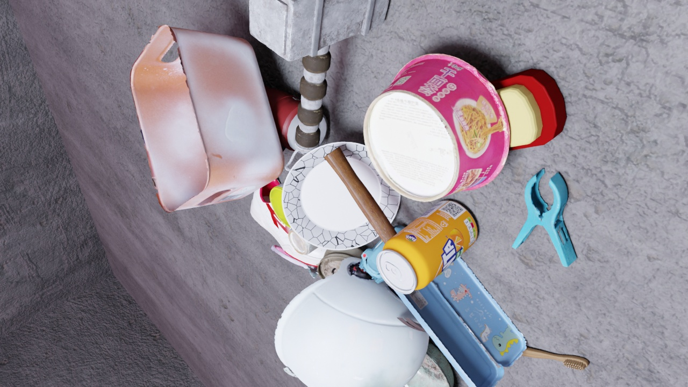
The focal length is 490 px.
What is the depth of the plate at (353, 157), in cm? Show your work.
Opposite edges: (282, 195), (401, 195)
Physical size parallel to the image plane ≈ 19.0 cm
Size in the image = 401 - 282 = 119 px
Distance = focal length * physical size / size in the image = 490 * 19.0 / 119 = 78.2 cm
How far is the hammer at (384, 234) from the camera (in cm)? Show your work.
Opposite edges: (336, 148), (423, 330)
Physical size parallel to the image plane ≈ 30.6 cm
Size in the image = sqrt((423 - 336)^2 + (330 - 148)^2) = 202 px
Distance = focal length * physical size / size in the image = 490 * 30.6 / 202 = 74.2 cm
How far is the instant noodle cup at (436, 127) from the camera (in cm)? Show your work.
Opposite edges: (363, 128), (510, 128)
Physical size parallel to the image plane ≈ 17.5 cm
Size in the image = 510 - 363 = 147 px
Distance = focal length * physical size / size in the image = 490 * 17.5 / 147 = 58.3 cm
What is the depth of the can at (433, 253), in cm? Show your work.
Opposite edges: (383, 279), (471, 214)
Physical size parallel to the image plane ≈ 15.4 cm
Size in the image = sqrt((471 - 383)^2 + (279 - 214)^2) = 109 px
Distance = focal length * physical size / size in the image = 490 * 15.4 / 109 = 69.2 cm
